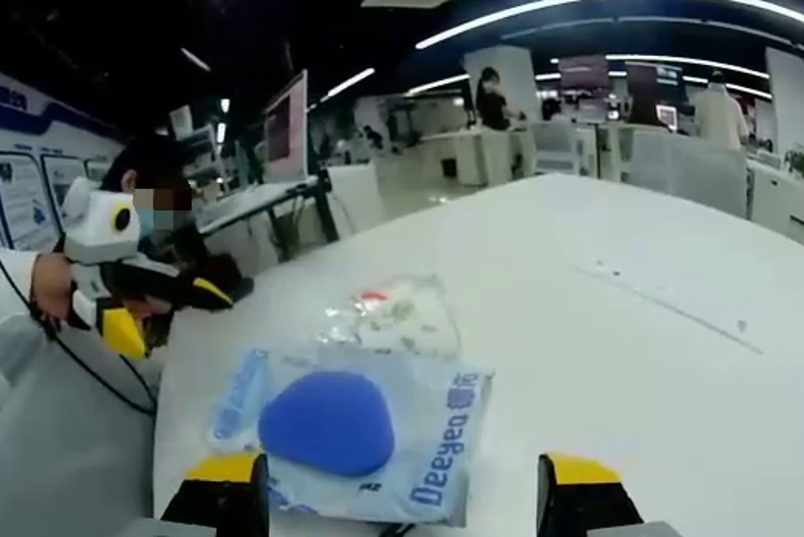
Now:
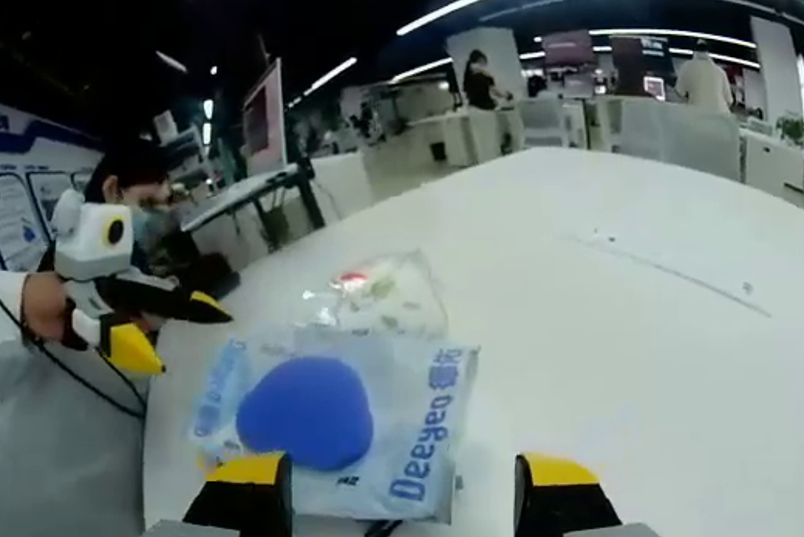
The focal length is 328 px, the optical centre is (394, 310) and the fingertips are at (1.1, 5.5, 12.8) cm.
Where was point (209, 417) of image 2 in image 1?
[230, 420]
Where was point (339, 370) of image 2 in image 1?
[361, 385]
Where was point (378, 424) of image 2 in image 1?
[399, 437]
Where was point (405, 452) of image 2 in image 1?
[426, 463]
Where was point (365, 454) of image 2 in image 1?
[387, 463]
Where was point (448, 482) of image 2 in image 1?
[464, 491]
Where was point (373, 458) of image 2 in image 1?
[394, 468]
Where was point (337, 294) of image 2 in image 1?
[356, 312]
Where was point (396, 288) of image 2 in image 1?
[415, 311]
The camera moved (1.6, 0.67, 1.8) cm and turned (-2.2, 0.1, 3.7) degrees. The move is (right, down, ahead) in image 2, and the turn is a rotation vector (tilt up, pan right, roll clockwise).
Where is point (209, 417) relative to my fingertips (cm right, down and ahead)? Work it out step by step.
In image 1: (230, 420)
Lens distortion: too large to triangulate
Depth by eye ≈ 21.9 cm
Right of the camera ≈ -14.6 cm
Down from the camera ≈ 8.4 cm
From the fingertips = (right, down, depth) - fingertips = (-14.6, 8.4, 21.9) - (1.1, 5.5, 12.8) = (-15.7, 2.9, 9.1) cm
If I closed now, would that point be between the fingertips? no
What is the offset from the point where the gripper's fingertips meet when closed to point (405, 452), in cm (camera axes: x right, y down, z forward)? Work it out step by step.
In image 1: (426, 463)
Lens distortion: too large to triangulate
Depth by eye ≈ 14.6 cm
Right of the camera ≈ 0.5 cm
Down from the camera ≈ 6.8 cm
From the fingertips = (right, down, depth) - fingertips = (0.5, 6.8, 14.6) - (1.1, 5.5, 12.8) = (-0.6, 1.3, 1.8) cm
If I closed now, would that point be between the fingertips? no
